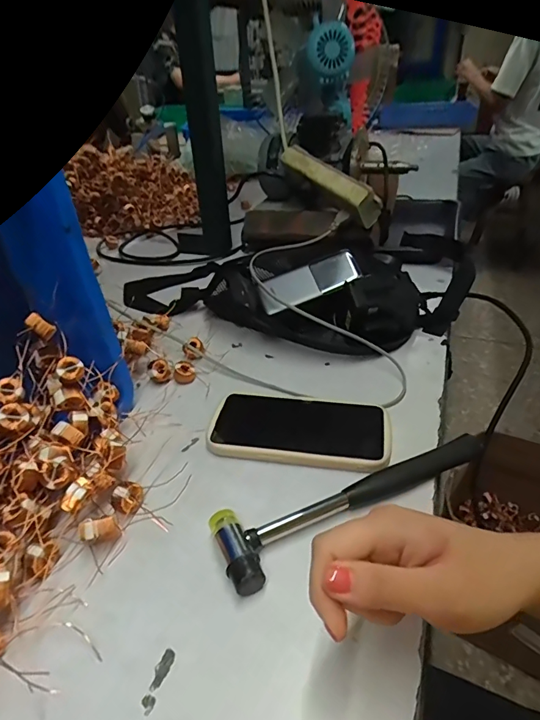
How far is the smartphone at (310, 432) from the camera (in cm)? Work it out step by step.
Edge pixels: (209, 425), (391, 442)
Real size across the view: about 17.6 cm
Apparent size = sqrt((391 - 209)^2 + (442 - 425)^2) = 183 px
Focal length: about 440 px
Distance = focal length * real size / apparent size = 440 * 17.6 / 183 = 42.3 cm
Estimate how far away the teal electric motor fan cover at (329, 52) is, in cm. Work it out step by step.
Edge pixels: (327, 21), (327, 84)
Real size across the view: about 12.3 cm
Apparent size = 84 - 21 = 63 px
Distance = focal length * real size / apparent size = 440 * 12.3 / 63 = 85.9 cm
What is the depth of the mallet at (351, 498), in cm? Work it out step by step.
Edge pixels: (214, 537), (485, 446)
Real size across the view: about 23.3 cm
Apparent size = sqrt((485 - 214)^2 + (537 - 446)^2) = 286 px
Distance = focal length * real size / apparent size = 440 * 23.3 / 286 = 35.8 cm
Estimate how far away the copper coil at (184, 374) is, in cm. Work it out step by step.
Edge pixels: (184, 361), (184, 384)
Real size across the view: about 2.7 cm
Apparent size = 384 - 361 = 23 px
Distance = focal length * real size / apparent size = 440 * 2.7 / 23 = 51.7 cm
